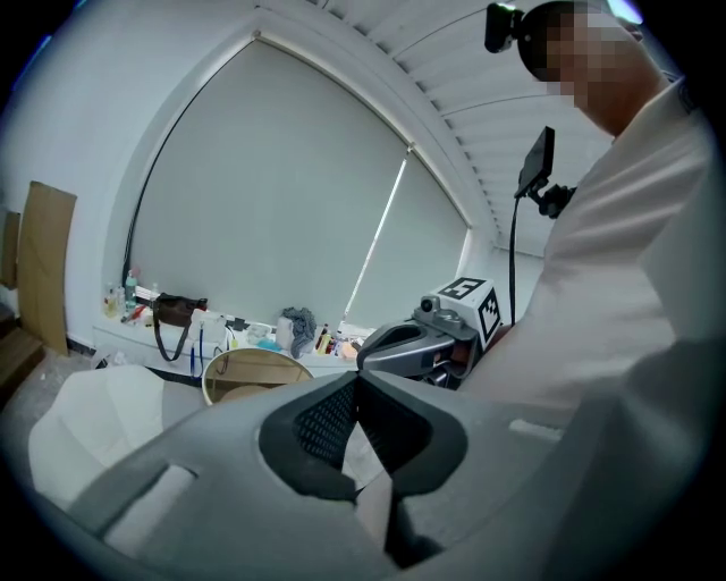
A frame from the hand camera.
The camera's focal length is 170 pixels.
<question>Next: the point at (x=492, y=195) or the table near (x=255, y=369), which is closer to the camera?</question>
<answer>table near (x=255, y=369)</answer>
<question>Quick one: the point at (x=224, y=371) or the point at (x=467, y=241), which is farther out from the camera?</question>
<answer>point at (x=467, y=241)</answer>
<question>Can you measure the point at (x=457, y=140) to the table near (x=255, y=369)? Measure in m. Number only.</question>
<answer>3.12</answer>
<question>Is it the point at (x=295, y=175) or the point at (x=457, y=140) that's closer to the camera?</question>
<answer>point at (x=295, y=175)</answer>
